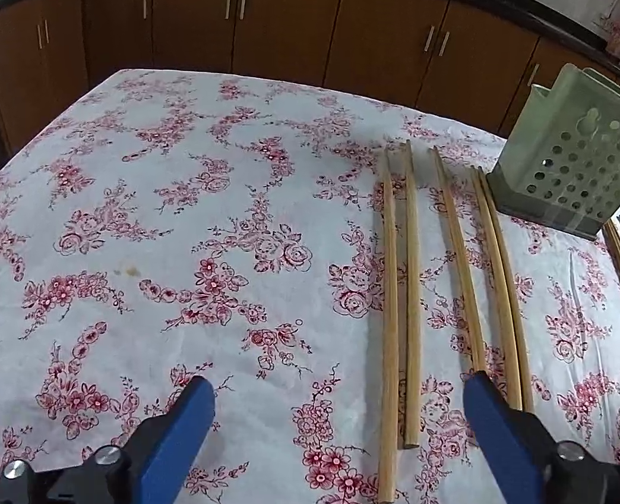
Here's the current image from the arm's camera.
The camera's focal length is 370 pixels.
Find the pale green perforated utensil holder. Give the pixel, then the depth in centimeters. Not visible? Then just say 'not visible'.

x=582, y=165, 23.1 cm

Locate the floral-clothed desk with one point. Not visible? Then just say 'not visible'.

x=116, y=227

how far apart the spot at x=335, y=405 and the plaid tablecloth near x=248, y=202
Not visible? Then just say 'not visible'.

not visible

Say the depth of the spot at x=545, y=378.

17.7 cm.

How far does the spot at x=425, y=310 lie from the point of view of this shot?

20.1 cm.

